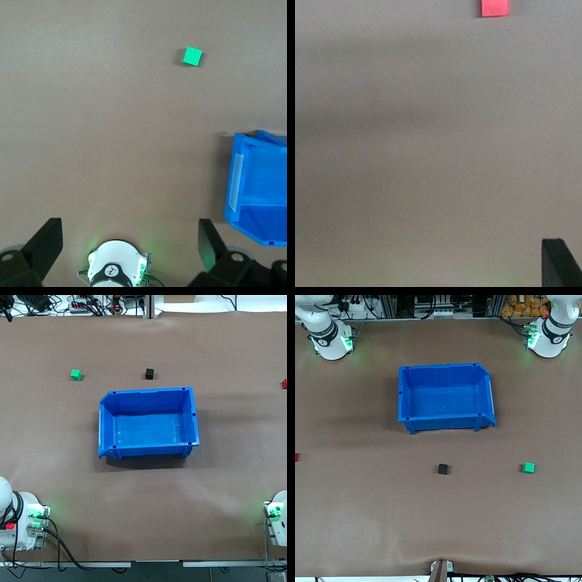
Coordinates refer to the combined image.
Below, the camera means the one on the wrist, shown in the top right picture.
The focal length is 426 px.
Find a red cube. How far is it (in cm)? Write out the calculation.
Pixel: (496, 2)
Edges: (479, 2), (509, 2)
Apparent size = 509 - 479 = 30 px
Actual size ≈ 3.9 cm
Depth = focal length × actual size / apparent size = 426 × 3.9 / 30 = 55.4 cm
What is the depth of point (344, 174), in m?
0.667
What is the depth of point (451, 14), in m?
0.595
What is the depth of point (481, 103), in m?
0.628
